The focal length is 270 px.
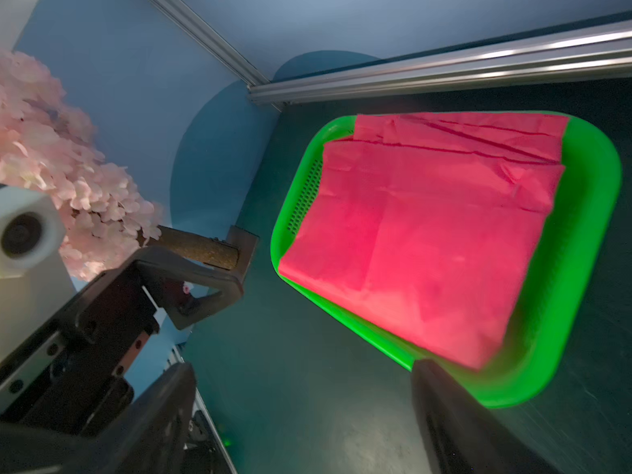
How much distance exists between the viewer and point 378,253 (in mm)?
328

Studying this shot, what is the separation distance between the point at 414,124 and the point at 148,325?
13.12 inches

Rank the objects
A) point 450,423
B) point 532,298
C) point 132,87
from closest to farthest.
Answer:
point 450,423
point 532,298
point 132,87

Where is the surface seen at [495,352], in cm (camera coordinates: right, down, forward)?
(16.6, 10.0, 27.1)

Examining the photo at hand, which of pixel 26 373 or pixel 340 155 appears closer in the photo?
pixel 26 373

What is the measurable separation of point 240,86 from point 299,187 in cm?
39.8

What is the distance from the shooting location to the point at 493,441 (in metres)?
0.07

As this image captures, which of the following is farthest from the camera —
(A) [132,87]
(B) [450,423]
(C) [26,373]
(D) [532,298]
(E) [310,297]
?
(A) [132,87]

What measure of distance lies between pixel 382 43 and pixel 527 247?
373 mm

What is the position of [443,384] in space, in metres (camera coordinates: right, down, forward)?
(0.037, 0.041, 0.085)

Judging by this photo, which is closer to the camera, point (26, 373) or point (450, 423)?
point (450, 423)

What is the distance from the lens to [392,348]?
30.4 cm

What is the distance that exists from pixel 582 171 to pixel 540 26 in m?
0.19

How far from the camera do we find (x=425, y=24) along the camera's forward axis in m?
0.40

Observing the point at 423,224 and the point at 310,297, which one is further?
the point at 310,297

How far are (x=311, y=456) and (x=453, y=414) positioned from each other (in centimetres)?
44.5

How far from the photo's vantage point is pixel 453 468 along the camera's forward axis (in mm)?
81

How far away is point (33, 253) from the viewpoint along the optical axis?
113mm

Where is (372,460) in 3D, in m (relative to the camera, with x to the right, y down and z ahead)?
(0.074, 0.276, 0.375)

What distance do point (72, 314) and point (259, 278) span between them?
0.49 meters

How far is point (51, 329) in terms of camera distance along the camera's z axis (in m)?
0.14

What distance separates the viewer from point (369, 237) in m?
0.34

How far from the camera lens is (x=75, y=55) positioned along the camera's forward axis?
0.49m
